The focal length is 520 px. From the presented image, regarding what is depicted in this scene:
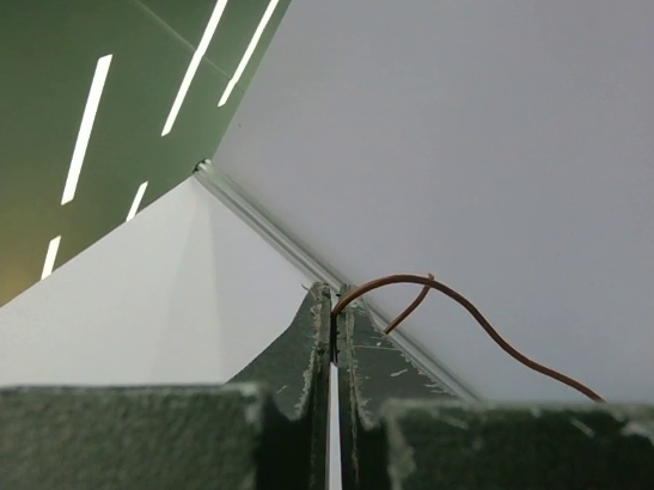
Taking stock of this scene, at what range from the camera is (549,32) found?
2.100 ft

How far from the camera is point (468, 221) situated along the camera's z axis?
83.5cm

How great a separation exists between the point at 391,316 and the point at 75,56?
1895 millimetres

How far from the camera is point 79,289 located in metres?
0.783

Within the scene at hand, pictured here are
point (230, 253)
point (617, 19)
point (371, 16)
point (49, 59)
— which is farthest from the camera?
point (49, 59)

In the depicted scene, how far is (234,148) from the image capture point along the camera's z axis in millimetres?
980

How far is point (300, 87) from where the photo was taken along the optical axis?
0.846 metres

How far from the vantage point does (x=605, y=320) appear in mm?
814

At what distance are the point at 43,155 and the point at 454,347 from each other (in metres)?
2.306

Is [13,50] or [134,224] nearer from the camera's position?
[134,224]

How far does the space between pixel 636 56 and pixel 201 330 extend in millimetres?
727

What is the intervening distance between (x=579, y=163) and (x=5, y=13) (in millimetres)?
1890

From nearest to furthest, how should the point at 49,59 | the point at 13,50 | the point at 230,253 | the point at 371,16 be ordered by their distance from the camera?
1. the point at 371,16
2. the point at 230,253
3. the point at 13,50
4. the point at 49,59

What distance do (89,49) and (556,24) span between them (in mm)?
2134

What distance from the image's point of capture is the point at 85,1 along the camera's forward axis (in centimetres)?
197.6

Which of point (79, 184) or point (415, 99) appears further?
point (79, 184)

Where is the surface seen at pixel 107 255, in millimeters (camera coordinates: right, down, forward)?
(-355, 16, 838)

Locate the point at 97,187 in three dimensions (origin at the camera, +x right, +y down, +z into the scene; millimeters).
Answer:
(-1419, -359, 3199)

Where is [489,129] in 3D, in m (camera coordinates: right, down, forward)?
(0.236, -0.167, 0.740)

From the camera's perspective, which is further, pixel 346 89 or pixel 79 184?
pixel 79 184

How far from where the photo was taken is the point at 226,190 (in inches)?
39.90

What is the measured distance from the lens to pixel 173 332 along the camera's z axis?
820mm

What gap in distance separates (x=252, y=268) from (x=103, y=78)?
1.902 m
